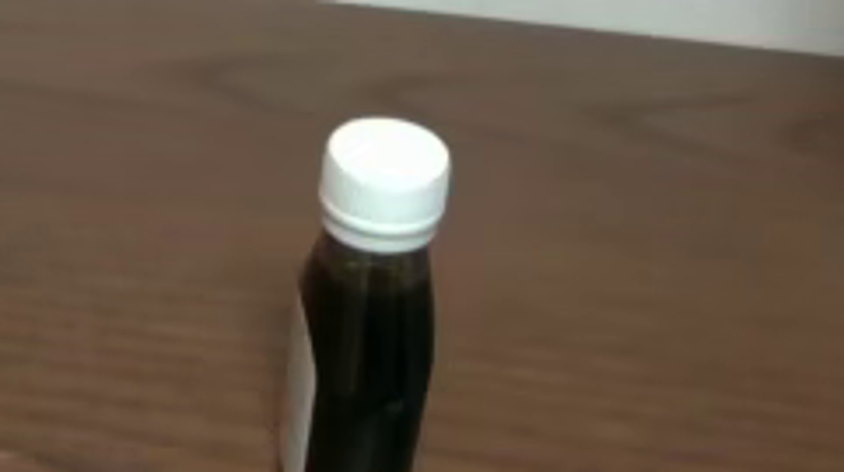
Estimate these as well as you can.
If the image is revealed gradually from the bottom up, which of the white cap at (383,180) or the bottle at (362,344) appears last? the white cap
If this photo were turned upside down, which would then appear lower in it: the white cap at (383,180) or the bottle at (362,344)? the white cap
